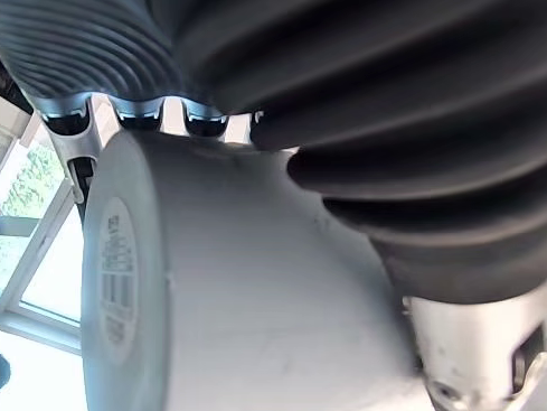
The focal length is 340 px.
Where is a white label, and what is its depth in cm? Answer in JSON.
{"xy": [118, 273], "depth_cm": 8.7}
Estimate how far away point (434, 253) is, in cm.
6.3
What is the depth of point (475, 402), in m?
0.076
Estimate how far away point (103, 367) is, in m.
0.094
